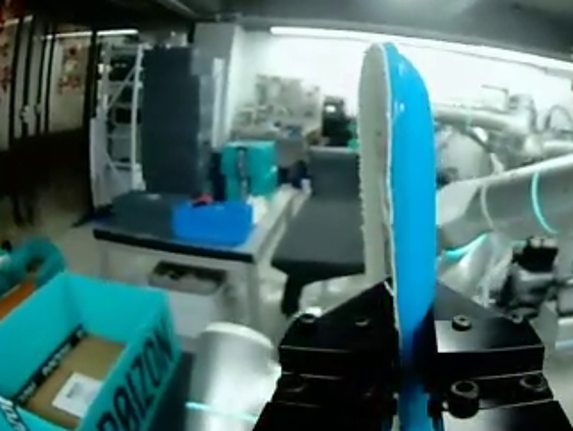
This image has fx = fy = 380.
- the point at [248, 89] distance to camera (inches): 211
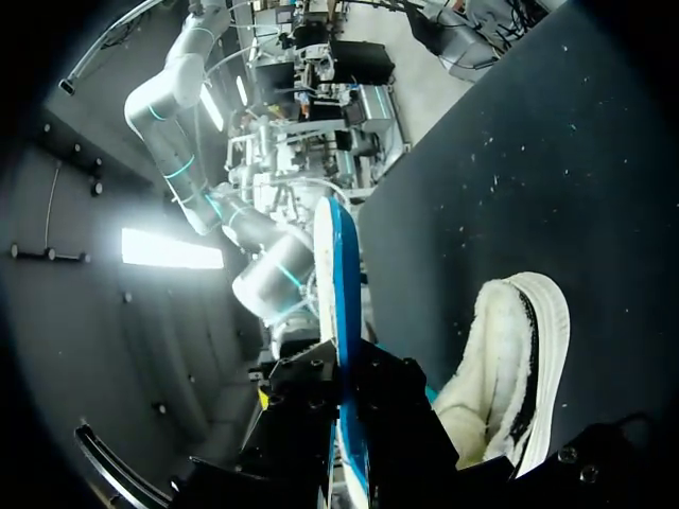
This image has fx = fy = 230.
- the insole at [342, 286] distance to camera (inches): 4
